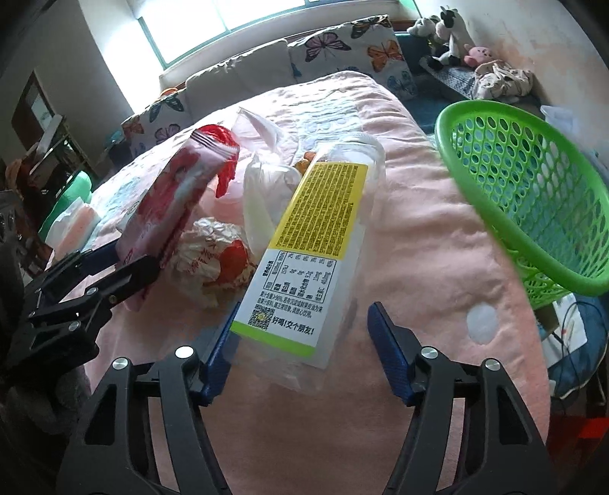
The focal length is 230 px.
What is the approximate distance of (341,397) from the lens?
10.0 cm

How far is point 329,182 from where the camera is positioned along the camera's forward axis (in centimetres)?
11.5

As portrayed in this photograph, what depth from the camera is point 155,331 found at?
0.156 meters

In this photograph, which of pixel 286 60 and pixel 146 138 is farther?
pixel 146 138

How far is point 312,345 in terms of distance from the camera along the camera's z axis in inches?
2.79

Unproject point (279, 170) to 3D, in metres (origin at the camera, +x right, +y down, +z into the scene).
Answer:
(-0.016, -0.046, 0.139)

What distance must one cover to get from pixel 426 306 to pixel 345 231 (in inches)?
2.61

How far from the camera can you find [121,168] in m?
1.245

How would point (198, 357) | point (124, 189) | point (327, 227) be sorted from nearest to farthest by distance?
point (198, 357) → point (327, 227) → point (124, 189)

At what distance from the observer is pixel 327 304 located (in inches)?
3.06

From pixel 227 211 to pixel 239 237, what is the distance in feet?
0.283

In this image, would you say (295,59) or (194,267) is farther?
(295,59)

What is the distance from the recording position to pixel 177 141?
0.462m

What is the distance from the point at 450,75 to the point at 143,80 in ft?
6.781

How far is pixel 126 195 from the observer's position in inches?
15.38

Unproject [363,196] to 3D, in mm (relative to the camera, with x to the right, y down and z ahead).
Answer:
(27, -23, 105)

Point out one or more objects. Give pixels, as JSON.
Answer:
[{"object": "clear bottle", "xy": [316, 246]}]

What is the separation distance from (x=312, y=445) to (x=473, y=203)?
0.592ft
